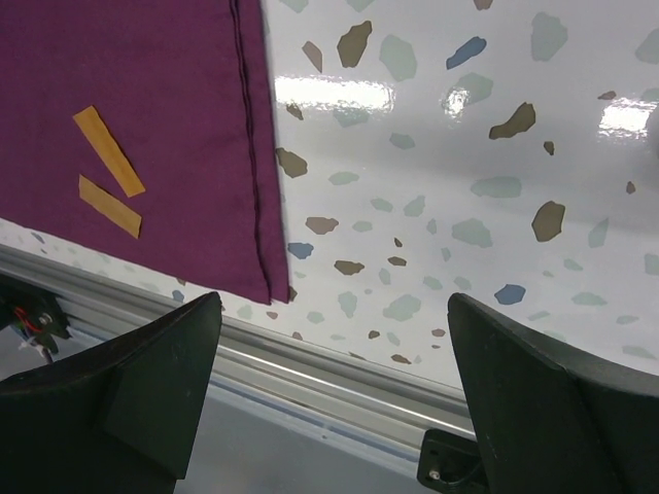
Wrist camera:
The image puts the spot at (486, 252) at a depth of 20cm.
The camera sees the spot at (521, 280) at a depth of 20cm.
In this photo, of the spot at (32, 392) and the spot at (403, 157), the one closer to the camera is the spot at (32, 392).
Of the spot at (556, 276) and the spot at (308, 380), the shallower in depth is the spot at (556, 276).
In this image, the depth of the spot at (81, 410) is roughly 7cm.
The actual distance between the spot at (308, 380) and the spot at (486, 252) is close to 19cm.
